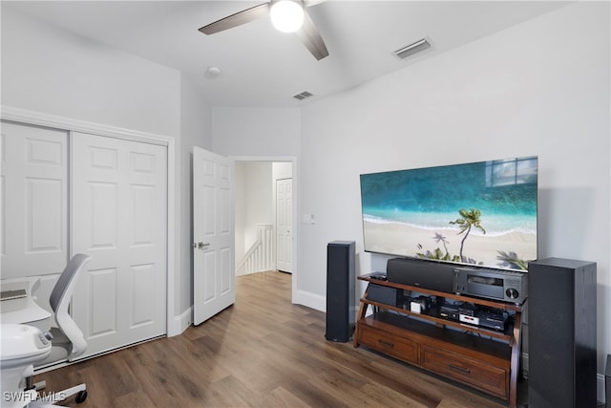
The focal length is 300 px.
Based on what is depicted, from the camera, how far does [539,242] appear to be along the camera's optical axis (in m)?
2.28

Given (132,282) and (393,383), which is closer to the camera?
(393,383)

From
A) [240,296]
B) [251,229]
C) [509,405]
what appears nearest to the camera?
[509,405]

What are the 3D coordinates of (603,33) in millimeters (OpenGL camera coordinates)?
(2026, 1154, -2043)

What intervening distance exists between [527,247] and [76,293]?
138 inches

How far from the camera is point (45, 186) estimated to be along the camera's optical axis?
2.41m

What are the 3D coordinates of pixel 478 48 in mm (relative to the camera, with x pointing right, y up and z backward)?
(1486, 1334, -2580)

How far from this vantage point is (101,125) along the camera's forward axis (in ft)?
8.71

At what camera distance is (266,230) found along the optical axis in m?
6.30

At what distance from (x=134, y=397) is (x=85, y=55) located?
109 inches

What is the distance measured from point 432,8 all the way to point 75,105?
2.94 metres

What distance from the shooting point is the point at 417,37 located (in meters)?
2.54

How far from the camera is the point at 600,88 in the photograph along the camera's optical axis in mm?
2051

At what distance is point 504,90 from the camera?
2443 millimetres

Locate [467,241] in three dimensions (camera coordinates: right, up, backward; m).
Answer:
(1.24, -0.29, -2.30)

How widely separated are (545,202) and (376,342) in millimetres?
1754

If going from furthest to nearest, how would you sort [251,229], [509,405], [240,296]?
[251,229]
[240,296]
[509,405]

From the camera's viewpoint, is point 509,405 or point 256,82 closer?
point 509,405

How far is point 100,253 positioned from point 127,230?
287 mm

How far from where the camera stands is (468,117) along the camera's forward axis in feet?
8.68

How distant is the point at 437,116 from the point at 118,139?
2.99m

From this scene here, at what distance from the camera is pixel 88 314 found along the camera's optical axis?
8.54ft

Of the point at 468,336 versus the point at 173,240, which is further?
the point at 173,240
